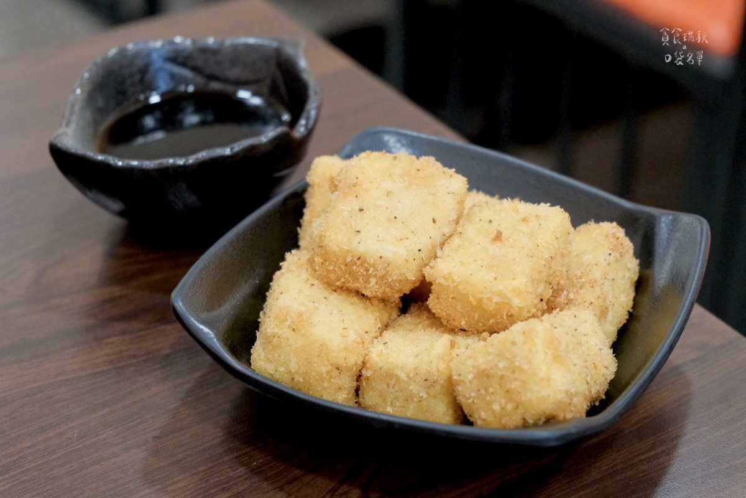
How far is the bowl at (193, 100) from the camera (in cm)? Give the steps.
Endpoints: (51, 136), (312, 136)
True span ≈ 10.7 cm
Span in pixels = 312 - 51 = 261 px
Focal length ≈ 1550 px
Depth = focal length * true span / span in pixels = 1550 * 10.7 / 261 = 63.5 cm
